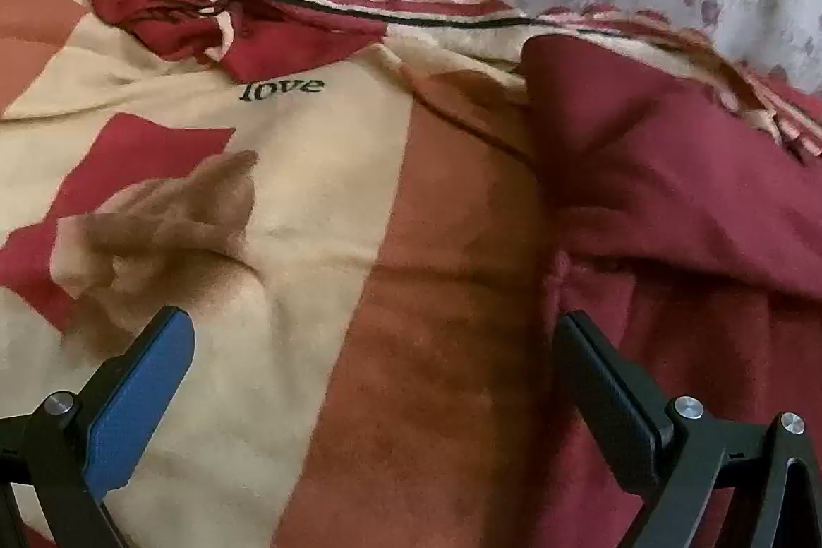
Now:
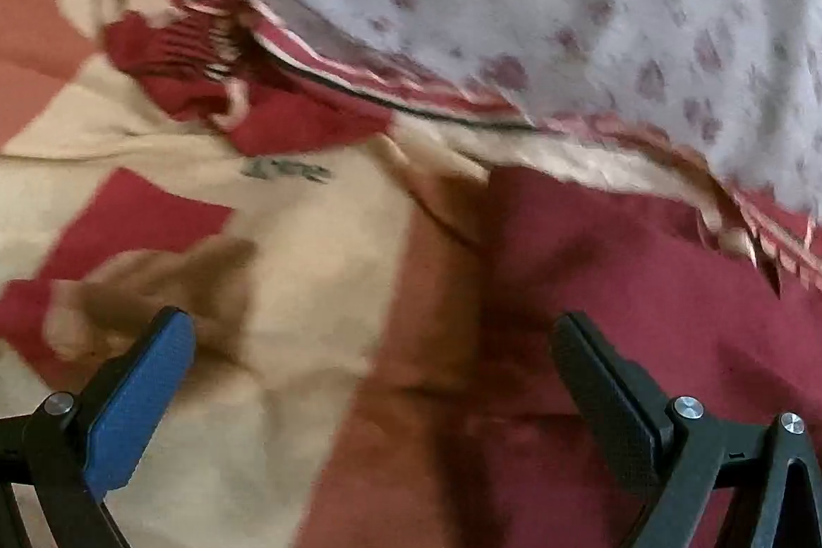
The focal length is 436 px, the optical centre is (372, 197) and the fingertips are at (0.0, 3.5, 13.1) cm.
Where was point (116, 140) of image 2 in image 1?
[112, 89]
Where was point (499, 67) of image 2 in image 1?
out of view
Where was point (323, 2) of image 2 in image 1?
out of view
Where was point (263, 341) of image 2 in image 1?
[267, 238]
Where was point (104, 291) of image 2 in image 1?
[105, 218]
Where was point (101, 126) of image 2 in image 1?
[96, 79]
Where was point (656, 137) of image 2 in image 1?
[656, 21]
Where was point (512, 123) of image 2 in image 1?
[506, 19]
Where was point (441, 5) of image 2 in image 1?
out of view
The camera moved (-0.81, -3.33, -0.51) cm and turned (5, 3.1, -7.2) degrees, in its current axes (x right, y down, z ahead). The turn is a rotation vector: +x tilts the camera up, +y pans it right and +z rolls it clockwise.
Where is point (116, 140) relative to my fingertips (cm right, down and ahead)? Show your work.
Same point in image 1: (112, 89)
Lens distortion: too large to triangulate
Estimated depth ≈ 23.8 cm
Right of the camera ≈ -16.1 cm
Down from the camera ≈ -3.5 cm
From the fingertips = (right, down, depth) − fingertips = (-16.1, -3.5, 23.8) − (0.0, 3.5, 13.1) = (-16.1, -7.0, 10.7) cm
Would the fingertips close on that exact spot? no
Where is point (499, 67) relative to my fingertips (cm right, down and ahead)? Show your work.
Same point in image 1: out of view, so can't triangulate
Estimated depth ≈ 29.1 cm
Right of the camera ≈ 9.0 cm
Down from the camera ≈ -9.2 cm
From the fingertips = (right, down, depth) − fingertips = (9.0, -9.2, 29.1) − (0.0, 3.5, 13.1) = (9.0, -12.7, 16.0) cm
Would the fingertips close on that exact spot? no
